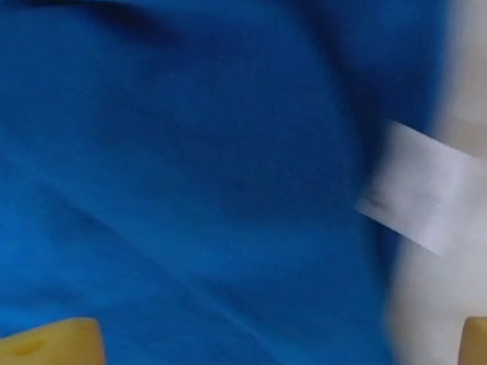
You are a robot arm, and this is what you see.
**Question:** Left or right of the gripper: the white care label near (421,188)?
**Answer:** right

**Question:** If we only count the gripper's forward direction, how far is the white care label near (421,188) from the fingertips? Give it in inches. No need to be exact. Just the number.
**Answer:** 3

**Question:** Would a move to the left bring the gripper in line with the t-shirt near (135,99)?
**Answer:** Yep.

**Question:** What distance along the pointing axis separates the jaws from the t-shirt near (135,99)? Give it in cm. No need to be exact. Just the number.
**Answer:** 11

